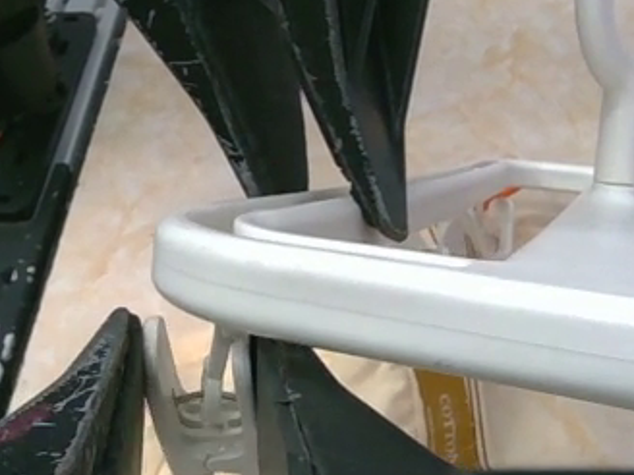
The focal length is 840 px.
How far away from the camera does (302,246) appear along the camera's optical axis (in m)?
0.11

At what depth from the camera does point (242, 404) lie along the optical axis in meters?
0.14

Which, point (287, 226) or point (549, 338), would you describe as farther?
point (287, 226)

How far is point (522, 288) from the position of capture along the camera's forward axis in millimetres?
103

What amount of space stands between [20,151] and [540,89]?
1.035ft

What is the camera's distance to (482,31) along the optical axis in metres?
0.56

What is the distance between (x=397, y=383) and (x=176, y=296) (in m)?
0.26

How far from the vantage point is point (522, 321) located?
3.97 inches

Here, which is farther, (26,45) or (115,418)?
(26,45)

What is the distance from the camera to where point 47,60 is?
0.49 meters

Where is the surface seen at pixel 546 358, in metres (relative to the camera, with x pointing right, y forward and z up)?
(0.026, 0.099, -0.014)

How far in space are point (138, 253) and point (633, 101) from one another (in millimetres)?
275

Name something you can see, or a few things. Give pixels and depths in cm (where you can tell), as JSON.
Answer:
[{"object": "hanger", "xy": [611, 307]}, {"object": "small white clip", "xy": [205, 423], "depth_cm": 14.9}]

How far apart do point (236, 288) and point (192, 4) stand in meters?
0.09

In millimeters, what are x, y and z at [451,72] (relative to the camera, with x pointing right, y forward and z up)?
(83, 536, 105)

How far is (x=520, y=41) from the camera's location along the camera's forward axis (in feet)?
1.83

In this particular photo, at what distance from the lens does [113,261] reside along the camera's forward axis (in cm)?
43.5

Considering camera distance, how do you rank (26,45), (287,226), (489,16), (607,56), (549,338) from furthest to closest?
(489,16), (26,45), (607,56), (287,226), (549,338)
